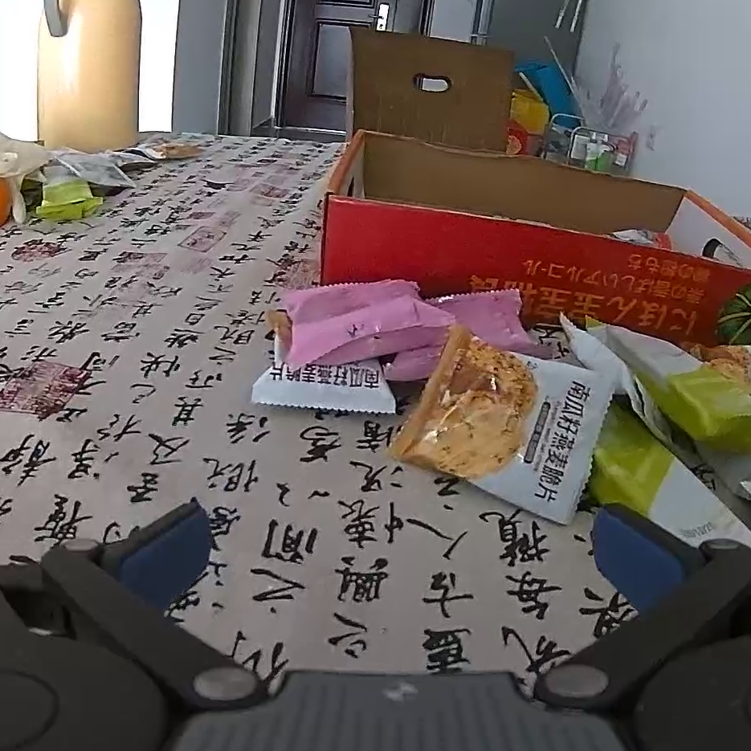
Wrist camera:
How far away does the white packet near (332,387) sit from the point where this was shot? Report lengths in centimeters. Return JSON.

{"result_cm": 26.4}

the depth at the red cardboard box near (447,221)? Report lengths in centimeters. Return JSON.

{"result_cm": 32.7}

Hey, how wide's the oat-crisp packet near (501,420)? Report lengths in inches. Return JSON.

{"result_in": 2.9}

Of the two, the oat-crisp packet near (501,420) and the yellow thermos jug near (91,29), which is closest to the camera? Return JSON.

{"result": "oat-crisp packet"}

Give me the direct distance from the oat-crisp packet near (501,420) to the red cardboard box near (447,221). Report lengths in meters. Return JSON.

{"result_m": 0.139}

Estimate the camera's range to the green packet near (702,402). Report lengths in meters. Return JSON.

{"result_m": 0.245}

